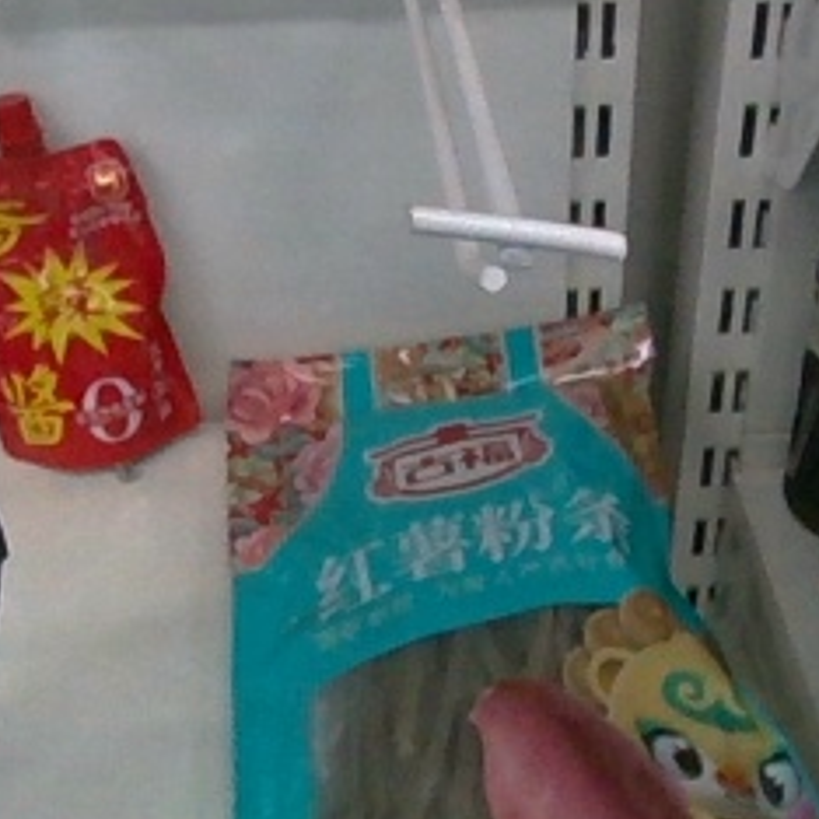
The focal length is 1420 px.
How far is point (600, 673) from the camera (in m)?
0.481
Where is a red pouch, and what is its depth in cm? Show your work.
Location: (64, 302)
Opposite edges: (0, 100), (121, 462)
Apparent span = √((121 − 0)² + (462 − 100)²) = 382 px
Physical span ≈ 17.4 cm
Depth = focal length × physical span / apparent span = 1420 × 17.4 / 382 = 64.7 cm
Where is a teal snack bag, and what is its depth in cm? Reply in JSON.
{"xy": [516, 715], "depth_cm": 46.5}
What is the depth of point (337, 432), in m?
0.631
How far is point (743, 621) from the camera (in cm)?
69.7
